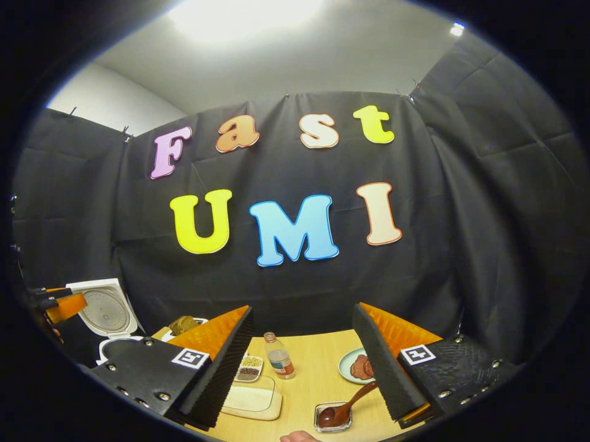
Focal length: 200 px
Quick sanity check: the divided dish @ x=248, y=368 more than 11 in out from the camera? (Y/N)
Y.
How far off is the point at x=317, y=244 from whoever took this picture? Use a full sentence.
Measured from the camera, the point at x=317, y=244 is 33 in away.
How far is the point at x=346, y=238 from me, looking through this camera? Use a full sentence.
Looking through the camera, the point at x=346, y=238 is about 33 in away.
